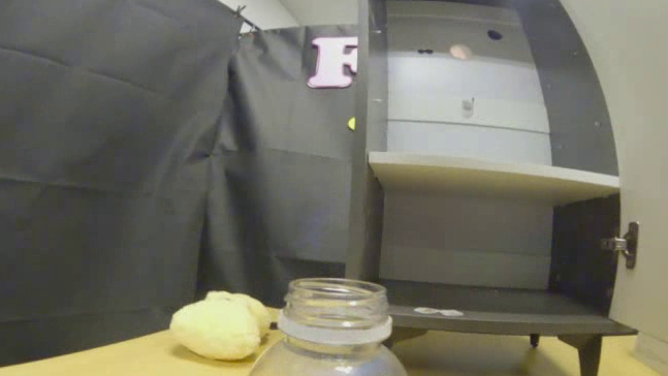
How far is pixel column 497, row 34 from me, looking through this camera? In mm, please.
555mm
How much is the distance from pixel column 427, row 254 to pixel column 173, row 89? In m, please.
0.820m
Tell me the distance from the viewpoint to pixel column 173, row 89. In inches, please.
32.9in
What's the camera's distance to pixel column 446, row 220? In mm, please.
515mm
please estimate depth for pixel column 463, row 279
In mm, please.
491mm
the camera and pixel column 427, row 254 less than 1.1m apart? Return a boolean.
true
